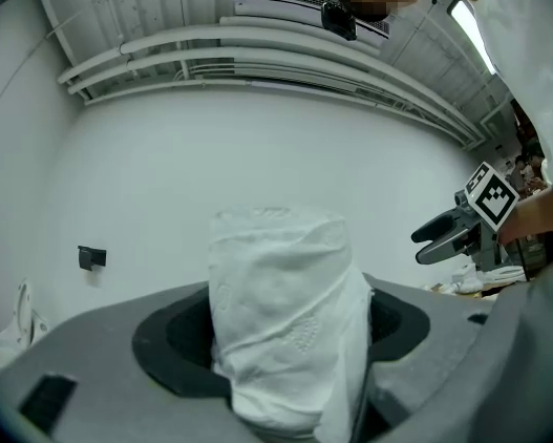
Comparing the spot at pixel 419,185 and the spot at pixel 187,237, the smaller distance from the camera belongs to the spot at pixel 187,237.
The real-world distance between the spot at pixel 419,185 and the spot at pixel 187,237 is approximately 75.4 in.
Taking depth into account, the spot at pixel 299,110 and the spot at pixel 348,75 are 23.2 in apart.
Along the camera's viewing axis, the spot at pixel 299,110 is 44.7 in out.
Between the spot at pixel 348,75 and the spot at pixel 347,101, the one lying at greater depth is the spot at pixel 347,101.
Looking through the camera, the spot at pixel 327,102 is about 47.9 in away.
